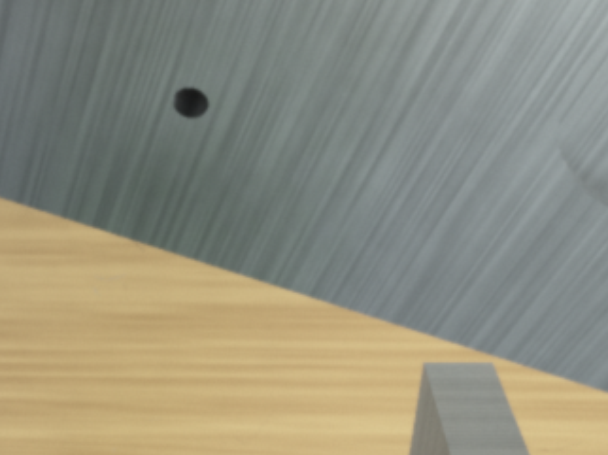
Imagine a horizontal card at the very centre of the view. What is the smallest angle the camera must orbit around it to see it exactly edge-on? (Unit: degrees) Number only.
50

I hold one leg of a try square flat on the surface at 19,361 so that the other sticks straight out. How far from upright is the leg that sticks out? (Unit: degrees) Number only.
0

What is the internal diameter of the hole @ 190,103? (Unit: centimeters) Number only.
0.7

